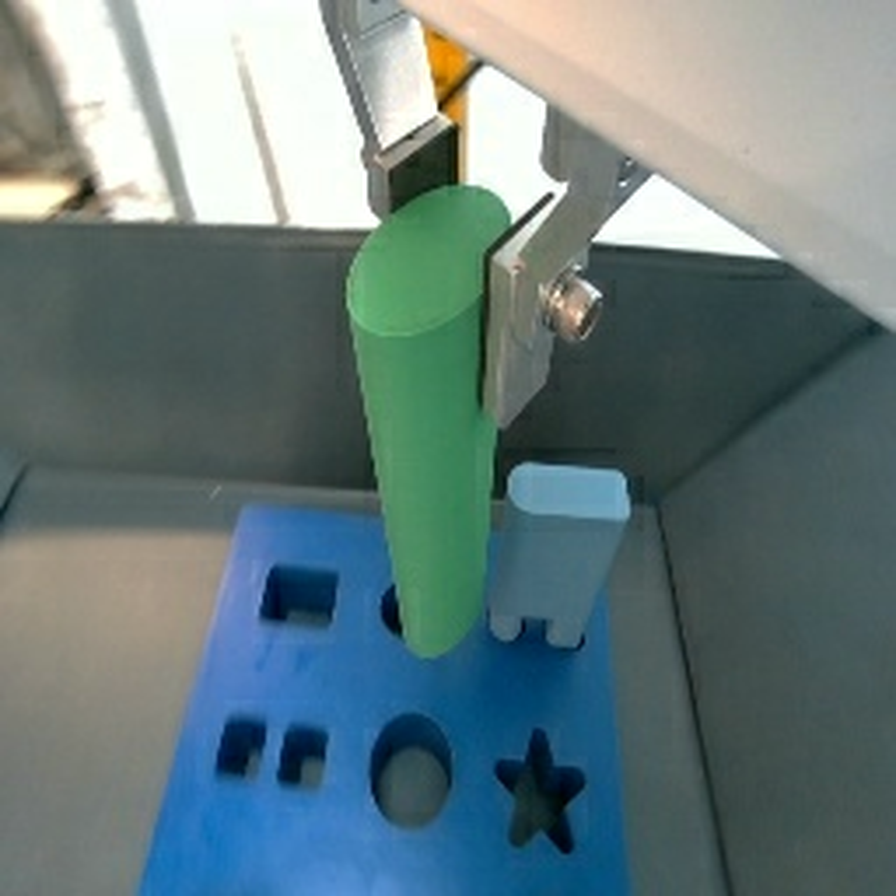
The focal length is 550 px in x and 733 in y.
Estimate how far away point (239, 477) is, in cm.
41.5
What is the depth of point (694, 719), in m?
0.341
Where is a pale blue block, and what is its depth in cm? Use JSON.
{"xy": [565, 526], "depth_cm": 23.7}
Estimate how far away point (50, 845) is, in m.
0.302
